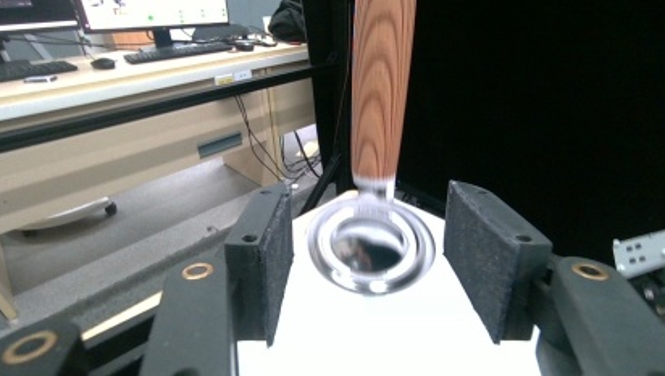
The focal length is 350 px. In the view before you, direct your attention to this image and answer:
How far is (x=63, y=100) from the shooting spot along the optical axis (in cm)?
108.4

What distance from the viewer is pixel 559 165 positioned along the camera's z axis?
103.8 cm

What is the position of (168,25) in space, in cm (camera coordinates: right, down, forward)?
(-73.0, -72.7, 154.3)

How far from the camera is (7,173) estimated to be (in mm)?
1105

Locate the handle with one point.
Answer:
(383, 84)

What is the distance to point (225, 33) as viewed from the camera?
187.3cm

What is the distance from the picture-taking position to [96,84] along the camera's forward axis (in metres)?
1.154

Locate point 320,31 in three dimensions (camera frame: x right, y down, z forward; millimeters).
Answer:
(-44, -575, 1280)

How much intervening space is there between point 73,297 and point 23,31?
1021mm

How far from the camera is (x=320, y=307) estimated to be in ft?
1.506

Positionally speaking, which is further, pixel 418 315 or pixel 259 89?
pixel 259 89

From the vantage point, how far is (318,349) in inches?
15.92

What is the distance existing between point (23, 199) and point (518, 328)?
152.6 cm

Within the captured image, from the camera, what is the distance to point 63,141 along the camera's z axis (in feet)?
3.854

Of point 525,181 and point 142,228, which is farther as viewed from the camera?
point 142,228

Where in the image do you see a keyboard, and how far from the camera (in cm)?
[181,50], 152.3 cm

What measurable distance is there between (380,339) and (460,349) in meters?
0.093

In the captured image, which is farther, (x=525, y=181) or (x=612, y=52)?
(x=525, y=181)

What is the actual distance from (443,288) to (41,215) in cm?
137.7
